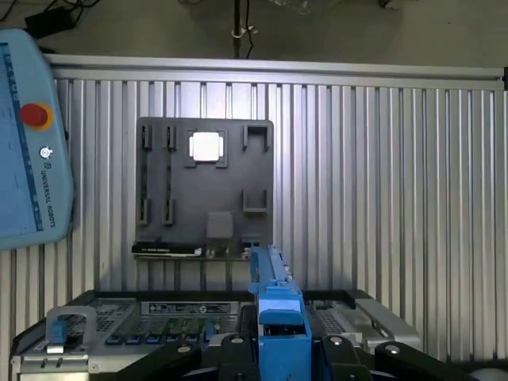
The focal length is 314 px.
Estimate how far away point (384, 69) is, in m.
0.506
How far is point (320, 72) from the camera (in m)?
0.506
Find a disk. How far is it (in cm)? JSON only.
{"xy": [275, 298], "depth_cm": 13.0}
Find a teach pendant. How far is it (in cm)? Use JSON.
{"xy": [27, 134], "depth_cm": 42.6}
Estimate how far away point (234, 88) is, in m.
0.487
